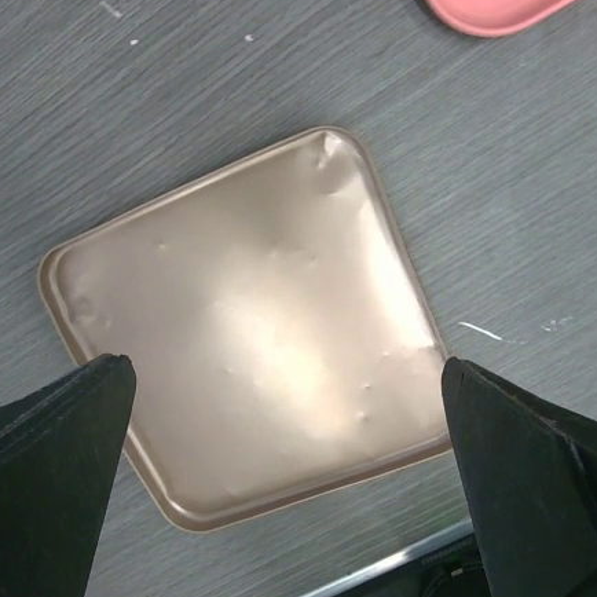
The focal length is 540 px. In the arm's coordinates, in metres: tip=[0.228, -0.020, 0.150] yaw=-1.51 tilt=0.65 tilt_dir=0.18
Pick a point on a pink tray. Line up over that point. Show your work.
Pink tray: pixel (487, 2)
Going straight down, the gripper lands at: (313, 274)
Offset right in the image ≈ 0.078 m
Offset up in the image ≈ 0.127 m
Image right, in the arm's axes = (cos(yaw), sin(yaw)) = (cos(-1.51), sin(-1.51)) = (0.061, -0.998)
Image up, in the arm's axes = (-sin(yaw), cos(yaw)) = (0.998, 0.061)
Move = offset right × image right + offset up × image up = 0.078 × (0.061, -0.998) + 0.127 × (0.998, 0.061) = (0.132, -0.070) m
Goal = tip + move = (0.228, -0.020) + (0.132, -0.070) = (0.360, -0.090) m
Distance to move = √(0.132² + (-0.070)²) = 0.149 m
Lined up before moving (within 0.02 m)? 0.149 ≥ 0.02, so no
